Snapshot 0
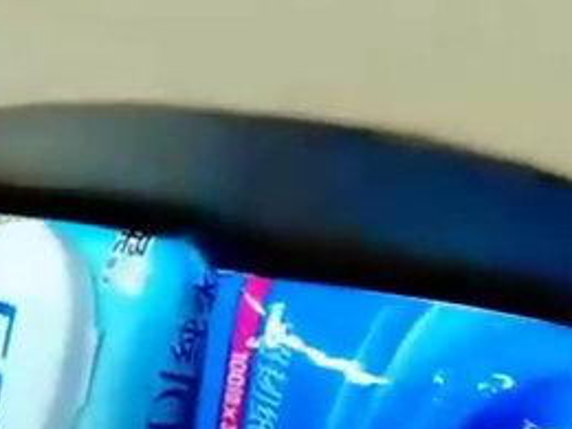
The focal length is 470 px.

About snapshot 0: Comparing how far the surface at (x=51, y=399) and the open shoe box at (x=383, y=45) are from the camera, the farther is the surface at (x=51, y=399).
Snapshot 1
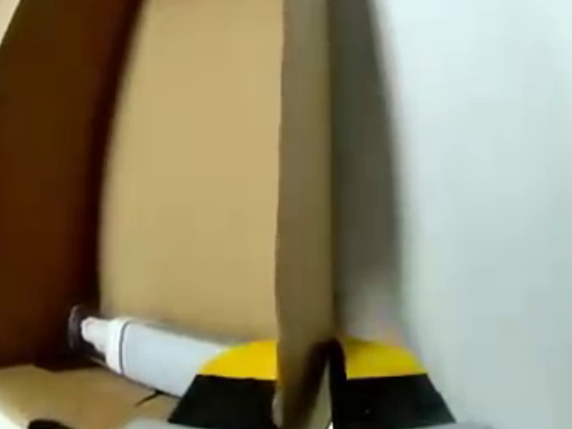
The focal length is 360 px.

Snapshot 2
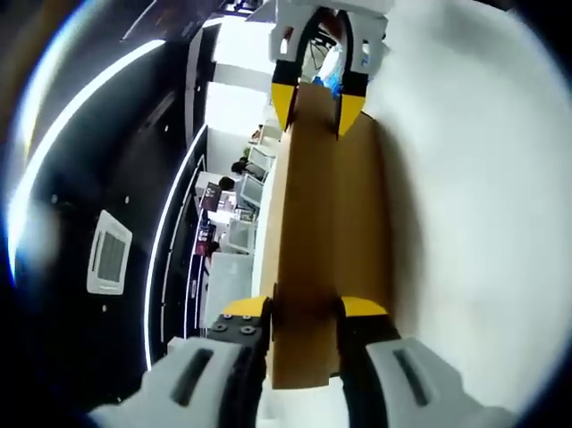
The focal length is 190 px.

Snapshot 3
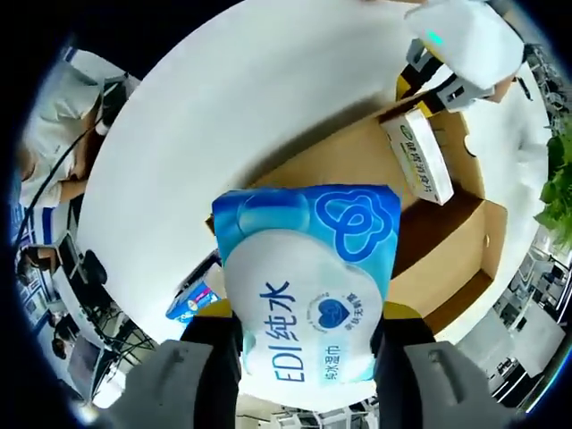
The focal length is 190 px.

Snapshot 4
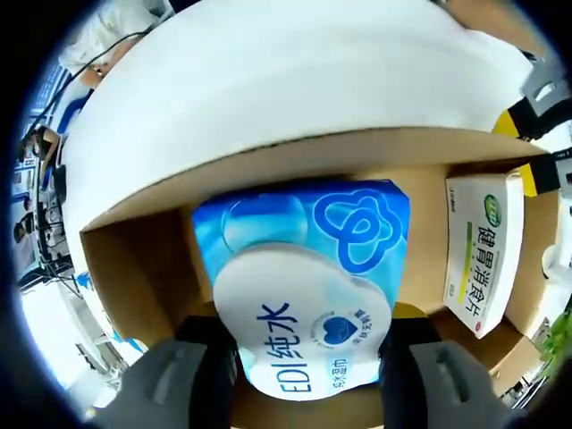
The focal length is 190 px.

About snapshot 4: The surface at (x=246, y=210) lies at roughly 6.7 centimetres from the camera.
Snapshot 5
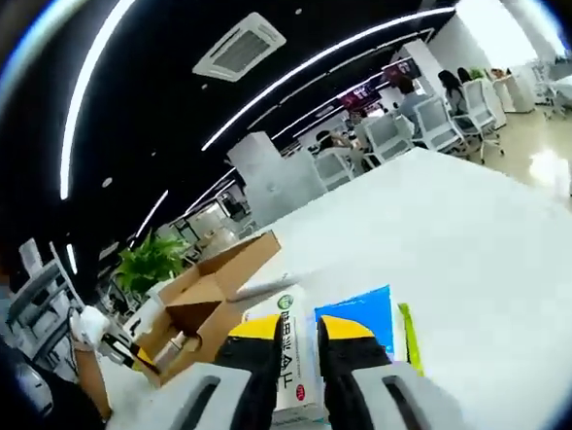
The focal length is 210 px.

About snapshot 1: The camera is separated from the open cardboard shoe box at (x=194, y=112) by 18.8 centimetres.
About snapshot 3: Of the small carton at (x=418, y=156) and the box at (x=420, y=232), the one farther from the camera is the box.
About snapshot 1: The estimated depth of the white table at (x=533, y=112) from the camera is 13.9 centimetres.
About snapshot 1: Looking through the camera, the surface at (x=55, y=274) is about 18.1 centimetres away.
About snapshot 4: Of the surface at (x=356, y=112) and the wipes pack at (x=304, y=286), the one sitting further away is the surface at (x=356, y=112).
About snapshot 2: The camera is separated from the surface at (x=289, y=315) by 10.6 centimetres.
